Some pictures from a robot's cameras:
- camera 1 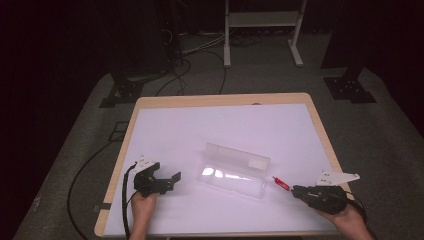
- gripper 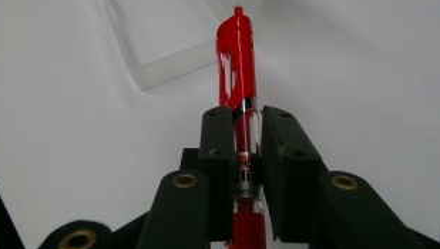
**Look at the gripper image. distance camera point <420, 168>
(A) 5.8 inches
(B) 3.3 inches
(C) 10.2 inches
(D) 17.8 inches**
A

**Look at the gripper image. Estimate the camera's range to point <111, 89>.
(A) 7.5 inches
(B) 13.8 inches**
A

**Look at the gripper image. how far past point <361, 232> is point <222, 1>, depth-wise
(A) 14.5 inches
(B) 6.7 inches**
B

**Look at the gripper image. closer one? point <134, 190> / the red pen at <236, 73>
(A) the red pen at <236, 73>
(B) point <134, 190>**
A

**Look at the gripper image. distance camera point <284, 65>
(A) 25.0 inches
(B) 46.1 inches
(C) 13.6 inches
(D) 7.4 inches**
D

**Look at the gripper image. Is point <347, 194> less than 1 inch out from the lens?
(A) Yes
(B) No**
B

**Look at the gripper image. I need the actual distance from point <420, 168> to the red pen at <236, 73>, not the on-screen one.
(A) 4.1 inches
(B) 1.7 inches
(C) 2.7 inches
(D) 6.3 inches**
A

